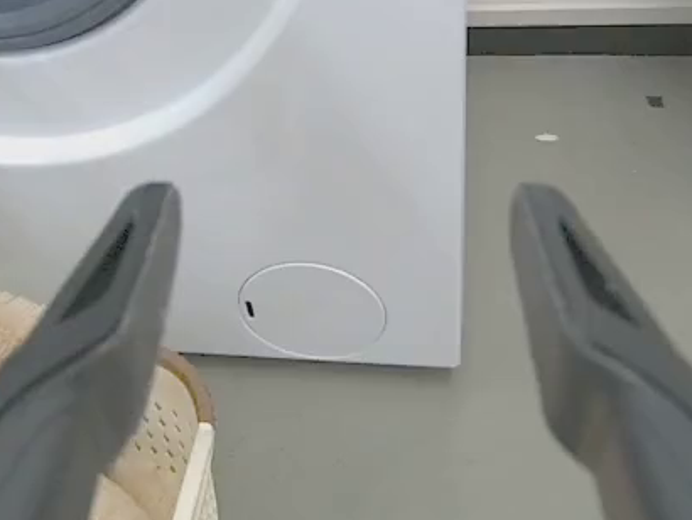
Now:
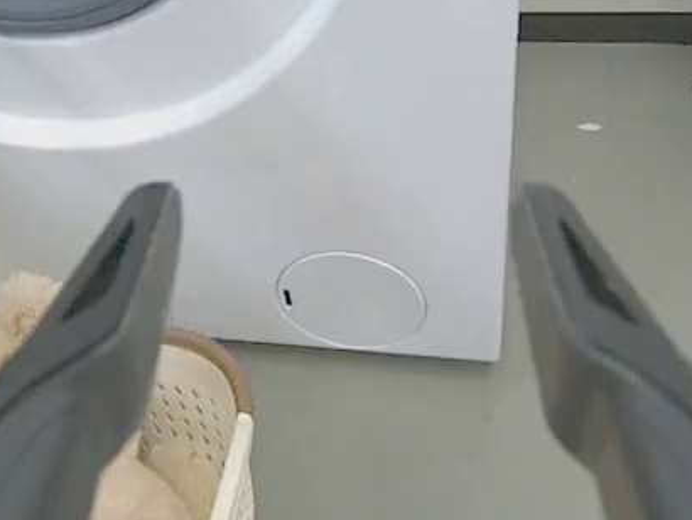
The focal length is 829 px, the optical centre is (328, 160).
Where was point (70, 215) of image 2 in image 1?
[41, 228]
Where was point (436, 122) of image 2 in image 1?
[390, 132]
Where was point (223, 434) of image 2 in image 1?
[185, 446]
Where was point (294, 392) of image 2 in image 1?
[256, 403]
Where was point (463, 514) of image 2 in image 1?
[426, 518]
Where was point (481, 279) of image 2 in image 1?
[439, 286]
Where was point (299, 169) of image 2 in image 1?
[258, 181]
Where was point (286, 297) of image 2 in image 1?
[248, 309]
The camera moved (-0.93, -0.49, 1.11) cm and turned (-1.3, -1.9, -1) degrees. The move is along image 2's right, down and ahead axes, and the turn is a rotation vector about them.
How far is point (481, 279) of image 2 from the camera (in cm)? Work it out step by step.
Match in image 1: (439, 286)
Lens distortion: small
Without the rotation = (439, 286) rotated by (1.3, 1.9, 1) degrees = (465, 270)
Parallax in x = 465 - 481 = -16 px
Pixels from centre = 465 - 328 = 137 px
Depth = (focal length * move right - pixels from centre * move ahead) / parallax = (829 * (-0.93) - 137 * 1.11) / (-16) = (-770.97 - 152.07) / (-16) = -923.04 / (-16) = 57.7 cm
